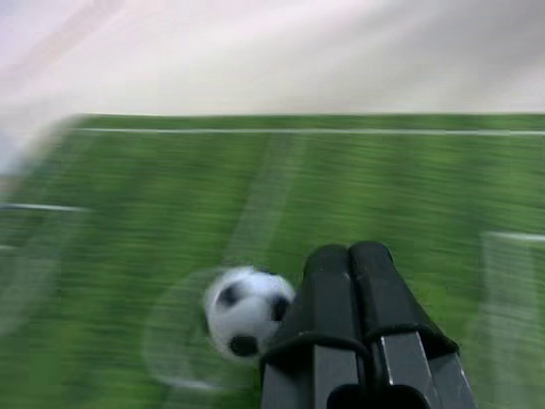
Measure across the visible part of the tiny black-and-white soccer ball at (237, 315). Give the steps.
True size ≈ 2.3 cm
Opposite edges: (218, 351), (262, 272)
Size in the image = sqrt((262 - 218)^2 + (351 - 272)^2) = 90 px
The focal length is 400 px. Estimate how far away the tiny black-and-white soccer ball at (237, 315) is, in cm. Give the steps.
Depth = focal length * true size / size in the image = 400 * 2.3 / 90 = 10.2 cm
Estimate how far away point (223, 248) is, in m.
0.13
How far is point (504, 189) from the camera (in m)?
0.12
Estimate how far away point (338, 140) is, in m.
0.15
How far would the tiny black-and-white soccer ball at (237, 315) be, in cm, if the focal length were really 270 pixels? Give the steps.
Depth = focal length * true size / size in the image = 270 * 2.3 / 90 = 6.9 cm
